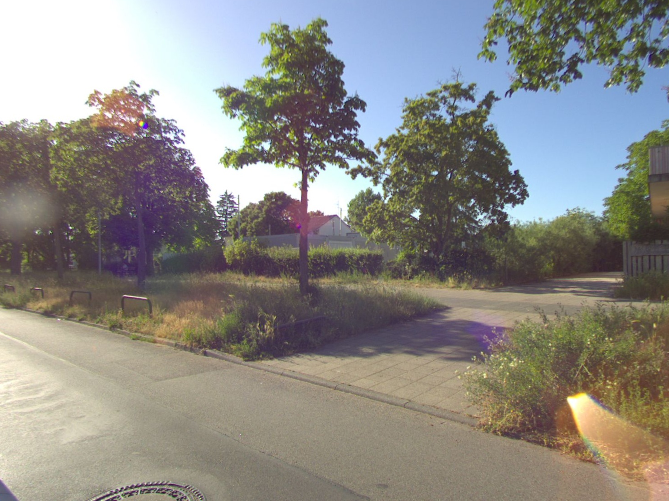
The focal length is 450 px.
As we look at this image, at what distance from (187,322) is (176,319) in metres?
0.35

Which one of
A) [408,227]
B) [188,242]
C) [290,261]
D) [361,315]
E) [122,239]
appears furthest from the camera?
[188,242]

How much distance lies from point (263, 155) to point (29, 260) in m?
63.3

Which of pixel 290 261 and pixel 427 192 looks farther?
pixel 290 261

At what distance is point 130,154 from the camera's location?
1444 centimetres

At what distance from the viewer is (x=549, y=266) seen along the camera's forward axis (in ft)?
56.9

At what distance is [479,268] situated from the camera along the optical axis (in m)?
17.1

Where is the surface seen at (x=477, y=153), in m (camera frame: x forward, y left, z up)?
(16.47, -5.24, 3.46)

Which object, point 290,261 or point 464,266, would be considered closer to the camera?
point 464,266

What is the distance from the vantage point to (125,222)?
35416 mm

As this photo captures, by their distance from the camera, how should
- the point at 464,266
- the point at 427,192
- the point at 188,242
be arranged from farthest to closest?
the point at 188,242, the point at 464,266, the point at 427,192

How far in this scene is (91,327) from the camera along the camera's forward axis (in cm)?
1105

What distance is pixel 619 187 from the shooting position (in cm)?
4989

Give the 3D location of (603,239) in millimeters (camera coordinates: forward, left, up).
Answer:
(27394, -16442, 687)

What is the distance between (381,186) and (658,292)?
373 inches

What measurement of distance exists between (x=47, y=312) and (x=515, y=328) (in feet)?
43.3

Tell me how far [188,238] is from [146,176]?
2270 centimetres

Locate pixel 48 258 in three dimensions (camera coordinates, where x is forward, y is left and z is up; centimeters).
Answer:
(5242, 3291, -88)

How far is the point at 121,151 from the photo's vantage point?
54.3ft

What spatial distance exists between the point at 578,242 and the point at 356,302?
1616 centimetres

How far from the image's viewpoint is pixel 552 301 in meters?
12.1

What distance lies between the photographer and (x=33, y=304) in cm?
1581

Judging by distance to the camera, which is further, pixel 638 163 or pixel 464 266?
pixel 638 163
